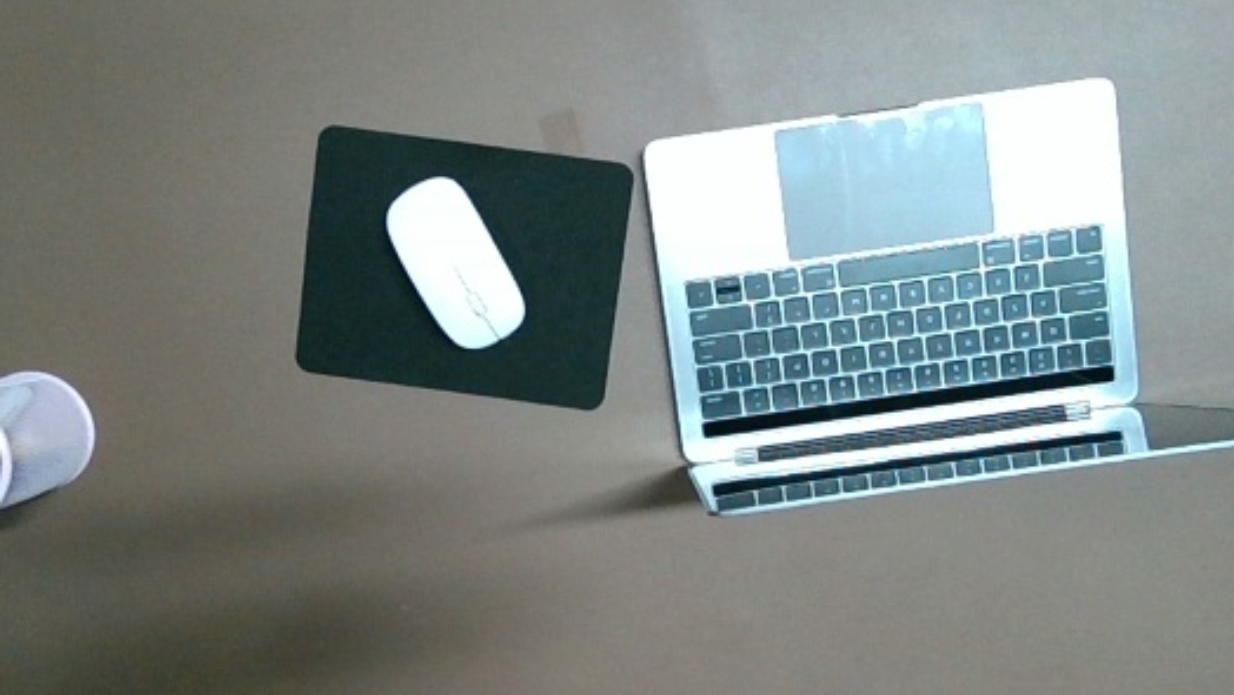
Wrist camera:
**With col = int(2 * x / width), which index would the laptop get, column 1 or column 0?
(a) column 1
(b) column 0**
a

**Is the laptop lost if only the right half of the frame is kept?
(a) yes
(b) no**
b

